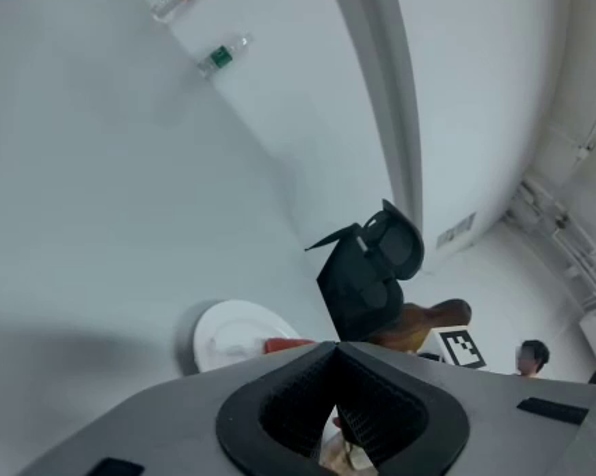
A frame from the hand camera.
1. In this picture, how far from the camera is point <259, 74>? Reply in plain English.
Maybe 67.8 cm.
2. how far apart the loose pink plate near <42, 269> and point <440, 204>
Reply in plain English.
I don't see any loose pink plate in this image.
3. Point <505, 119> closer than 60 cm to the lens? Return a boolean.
false
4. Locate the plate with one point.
<230, 335>
